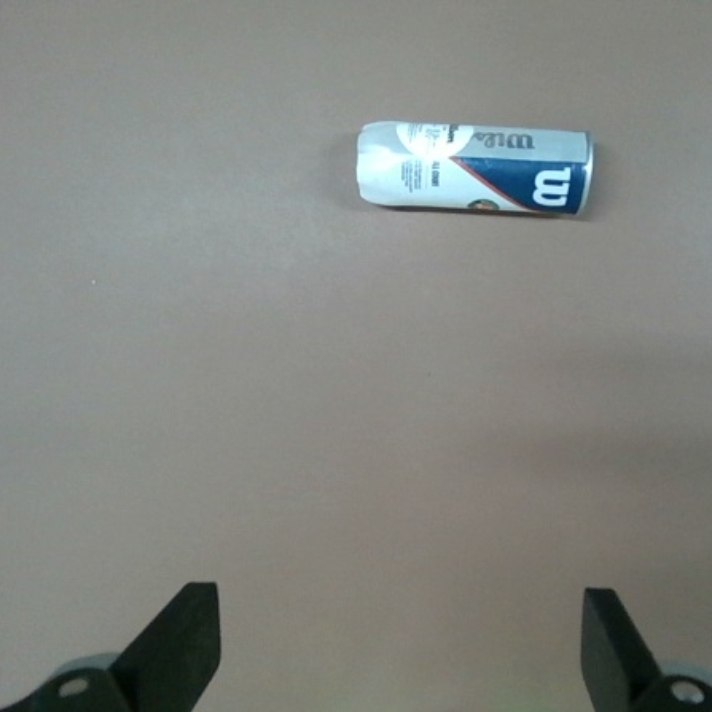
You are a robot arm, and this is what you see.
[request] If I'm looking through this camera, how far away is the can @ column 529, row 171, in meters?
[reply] Around 0.550 meters.
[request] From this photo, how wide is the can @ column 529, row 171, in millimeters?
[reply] Around 72 millimeters.
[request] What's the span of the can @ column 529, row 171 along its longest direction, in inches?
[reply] Around 8.3 inches.
